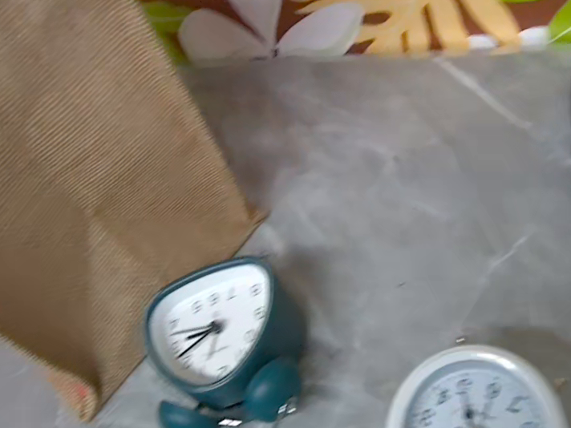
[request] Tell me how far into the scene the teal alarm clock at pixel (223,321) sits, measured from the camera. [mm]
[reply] 326 mm.
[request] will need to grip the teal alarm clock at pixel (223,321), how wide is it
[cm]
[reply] 9 cm.
